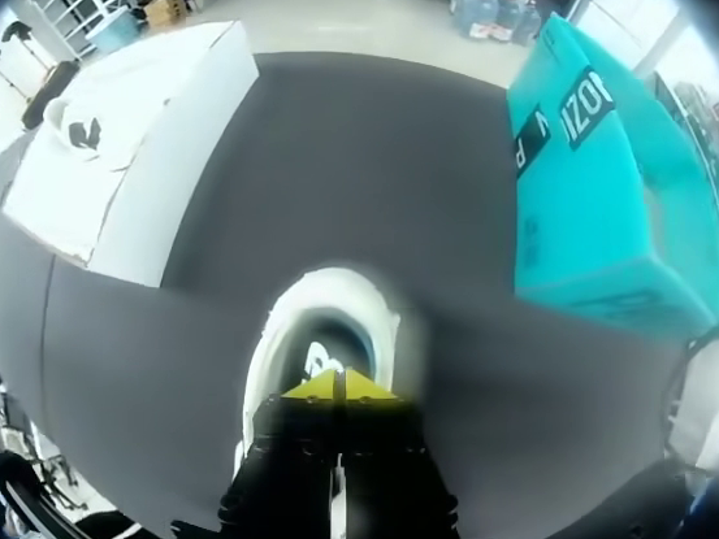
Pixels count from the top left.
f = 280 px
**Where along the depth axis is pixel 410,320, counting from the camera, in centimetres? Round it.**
22

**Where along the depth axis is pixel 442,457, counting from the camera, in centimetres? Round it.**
20

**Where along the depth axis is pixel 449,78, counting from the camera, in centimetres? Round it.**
28

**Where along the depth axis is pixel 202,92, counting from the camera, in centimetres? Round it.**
19

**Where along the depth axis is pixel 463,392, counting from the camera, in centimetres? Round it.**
21

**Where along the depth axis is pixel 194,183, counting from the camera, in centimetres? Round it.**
24

